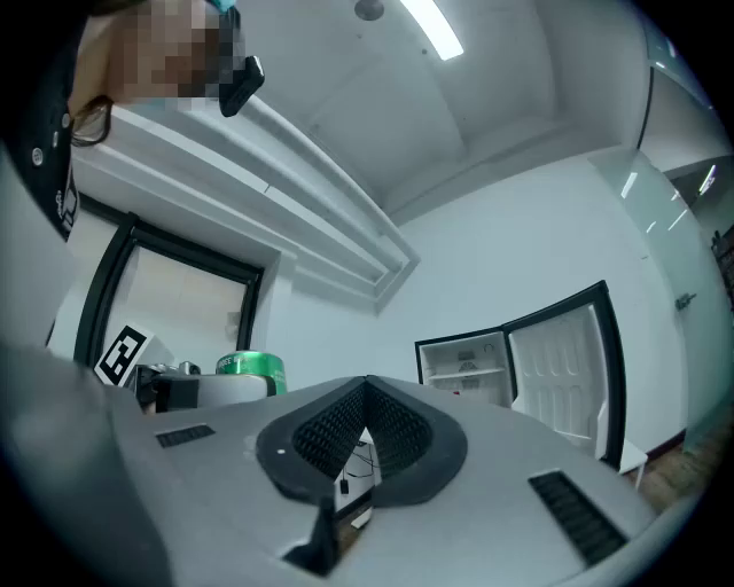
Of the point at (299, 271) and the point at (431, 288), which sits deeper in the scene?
The point at (431, 288)
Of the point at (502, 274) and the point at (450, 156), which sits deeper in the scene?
The point at (450, 156)
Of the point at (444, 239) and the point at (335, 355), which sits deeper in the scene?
The point at (444, 239)
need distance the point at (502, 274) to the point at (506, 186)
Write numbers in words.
Eighty-six centimetres
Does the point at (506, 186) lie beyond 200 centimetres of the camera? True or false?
False
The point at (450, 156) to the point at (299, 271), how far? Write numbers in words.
Two hundred thirteen centimetres
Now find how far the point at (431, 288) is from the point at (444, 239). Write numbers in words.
Forty-six centimetres
